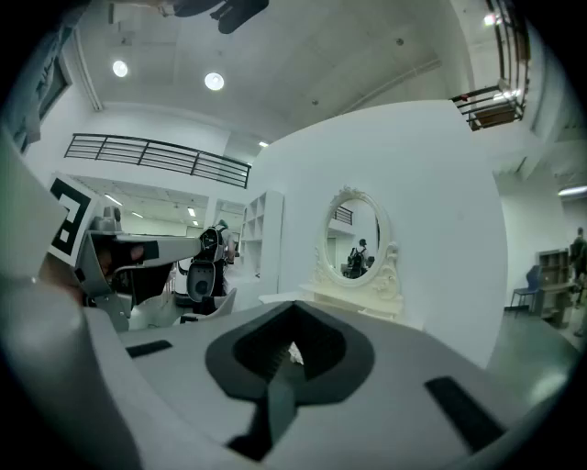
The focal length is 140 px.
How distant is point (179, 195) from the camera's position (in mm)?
2977

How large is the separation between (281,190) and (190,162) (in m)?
2.88

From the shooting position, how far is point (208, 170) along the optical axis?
3.24 metres

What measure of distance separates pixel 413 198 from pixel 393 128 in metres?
0.58

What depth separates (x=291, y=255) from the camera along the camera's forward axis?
1470mm

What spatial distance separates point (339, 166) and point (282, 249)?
3.591ft

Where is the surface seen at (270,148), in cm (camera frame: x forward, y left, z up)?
(284.7, 51.6, 187.2)

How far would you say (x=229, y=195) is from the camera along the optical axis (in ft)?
11.17

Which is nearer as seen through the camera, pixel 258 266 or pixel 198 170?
pixel 258 266

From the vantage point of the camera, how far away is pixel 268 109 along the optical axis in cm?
409.9

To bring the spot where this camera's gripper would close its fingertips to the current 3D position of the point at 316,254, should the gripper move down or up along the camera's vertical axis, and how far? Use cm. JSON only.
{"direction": "down", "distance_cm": 14.5}

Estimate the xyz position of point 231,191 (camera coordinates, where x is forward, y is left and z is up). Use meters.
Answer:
(3.457, 1.646, 1.051)

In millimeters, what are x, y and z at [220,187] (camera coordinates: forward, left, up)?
(3281, 1888, 1118)

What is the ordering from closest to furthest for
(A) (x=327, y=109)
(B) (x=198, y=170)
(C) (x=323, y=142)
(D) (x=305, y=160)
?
1. (C) (x=323, y=142)
2. (D) (x=305, y=160)
3. (B) (x=198, y=170)
4. (A) (x=327, y=109)

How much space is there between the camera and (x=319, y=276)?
1.03 meters

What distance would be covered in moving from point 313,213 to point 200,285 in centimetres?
133.3

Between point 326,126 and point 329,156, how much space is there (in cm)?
51.9

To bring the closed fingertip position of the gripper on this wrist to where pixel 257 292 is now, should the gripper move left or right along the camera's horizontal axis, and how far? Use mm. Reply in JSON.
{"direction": "left", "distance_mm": 392}

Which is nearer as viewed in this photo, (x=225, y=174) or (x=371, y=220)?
(x=371, y=220)

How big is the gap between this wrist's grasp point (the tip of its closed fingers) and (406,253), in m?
0.81

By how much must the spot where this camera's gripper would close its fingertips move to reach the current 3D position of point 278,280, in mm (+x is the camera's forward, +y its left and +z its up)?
(1489, 167, -549)

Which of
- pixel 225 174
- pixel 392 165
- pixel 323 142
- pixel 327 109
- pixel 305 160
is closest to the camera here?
pixel 392 165

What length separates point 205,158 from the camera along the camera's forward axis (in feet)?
10.57

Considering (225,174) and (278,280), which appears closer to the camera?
(278,280)

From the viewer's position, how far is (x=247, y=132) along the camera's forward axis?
160.85 inches

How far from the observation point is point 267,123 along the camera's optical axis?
169.61 inches

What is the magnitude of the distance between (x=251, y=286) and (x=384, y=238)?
1340 mm
